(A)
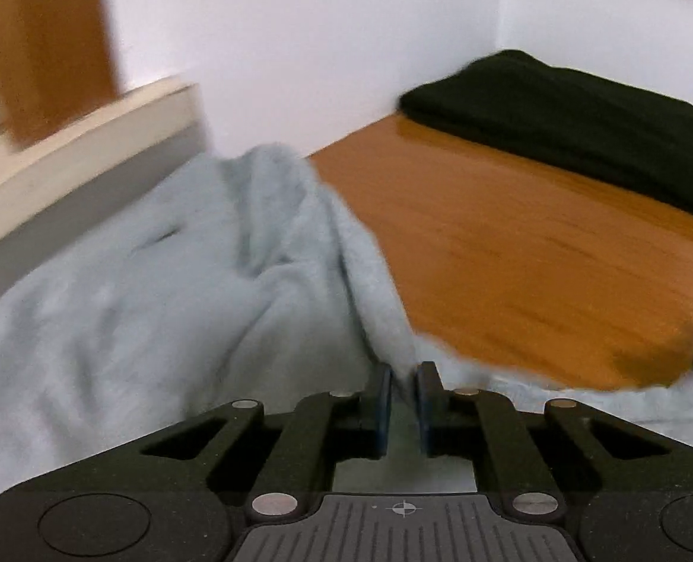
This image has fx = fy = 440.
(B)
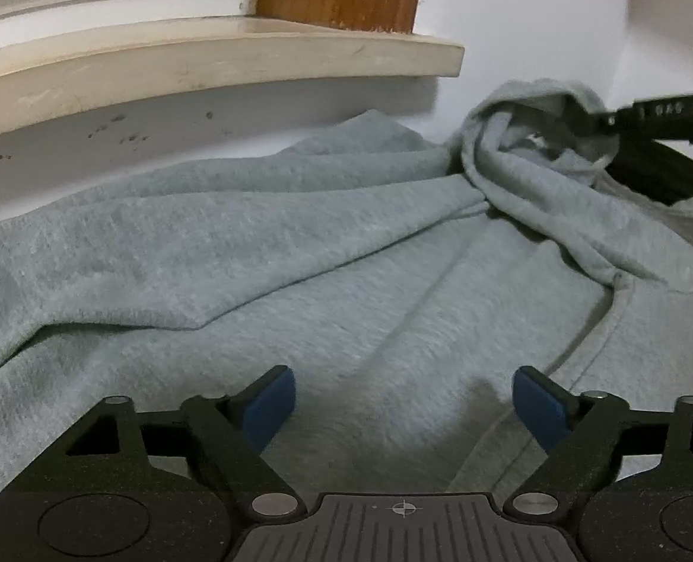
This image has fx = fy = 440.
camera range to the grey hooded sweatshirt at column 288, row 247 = 22.8cm.
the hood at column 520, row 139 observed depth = 32.7cm.
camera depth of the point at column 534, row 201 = 29.3cm.
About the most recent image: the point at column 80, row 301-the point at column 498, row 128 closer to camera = The point at column 80, row 301.
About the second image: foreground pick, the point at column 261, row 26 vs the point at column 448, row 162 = The point at column 261, row 26.
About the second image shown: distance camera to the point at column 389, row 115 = 34.4cm.
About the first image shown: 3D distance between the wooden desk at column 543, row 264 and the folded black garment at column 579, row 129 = 19.9cm.
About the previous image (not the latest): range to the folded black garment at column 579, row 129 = 37.2cm.
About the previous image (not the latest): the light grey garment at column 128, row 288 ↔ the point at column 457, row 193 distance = 25.0cm.
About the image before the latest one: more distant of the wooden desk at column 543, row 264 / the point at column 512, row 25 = The point at column 512, row 25.
